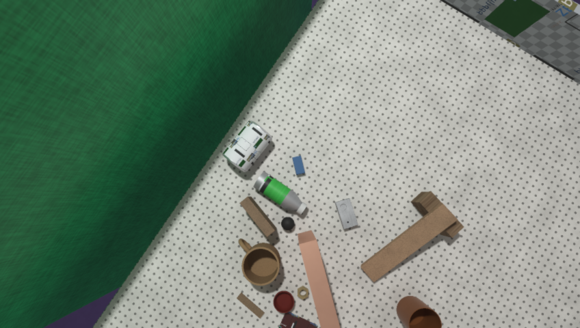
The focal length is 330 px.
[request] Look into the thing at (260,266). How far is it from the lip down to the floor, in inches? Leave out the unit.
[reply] 2.6
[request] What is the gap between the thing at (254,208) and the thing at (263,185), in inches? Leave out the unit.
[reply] 0.9
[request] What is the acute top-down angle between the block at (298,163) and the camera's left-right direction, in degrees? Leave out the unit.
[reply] 76
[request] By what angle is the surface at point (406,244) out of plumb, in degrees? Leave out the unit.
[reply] 73
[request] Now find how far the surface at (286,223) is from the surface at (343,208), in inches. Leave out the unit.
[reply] 5.8
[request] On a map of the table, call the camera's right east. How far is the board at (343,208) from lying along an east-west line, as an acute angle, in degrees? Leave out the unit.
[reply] 73
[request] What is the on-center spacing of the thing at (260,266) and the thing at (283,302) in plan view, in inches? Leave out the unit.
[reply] 4.2
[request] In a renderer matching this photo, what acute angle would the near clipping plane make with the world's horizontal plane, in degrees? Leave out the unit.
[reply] 6
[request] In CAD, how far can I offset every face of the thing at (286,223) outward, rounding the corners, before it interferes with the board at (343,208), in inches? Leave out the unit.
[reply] 4.4
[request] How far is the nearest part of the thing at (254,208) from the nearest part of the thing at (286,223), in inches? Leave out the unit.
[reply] 0.6
